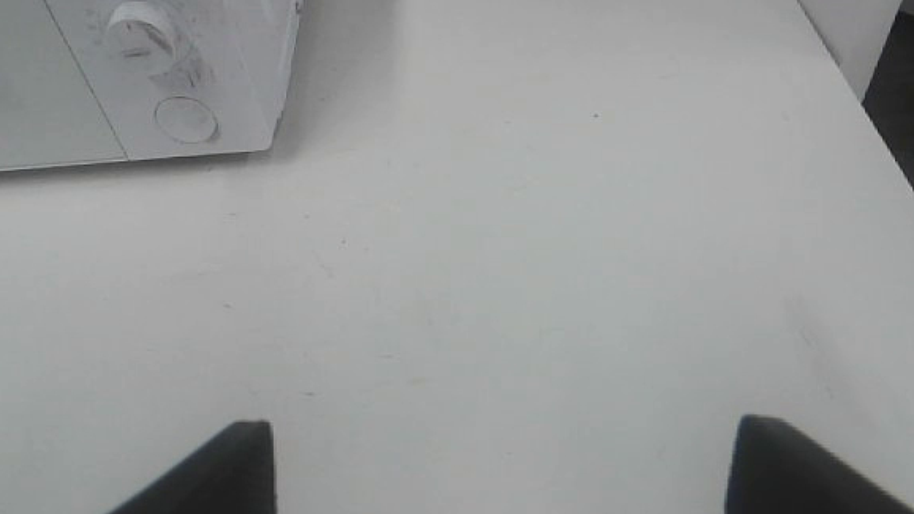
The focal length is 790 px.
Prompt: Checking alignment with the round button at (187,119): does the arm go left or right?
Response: Left

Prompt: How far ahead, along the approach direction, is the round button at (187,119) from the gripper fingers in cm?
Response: ~39.7 cm

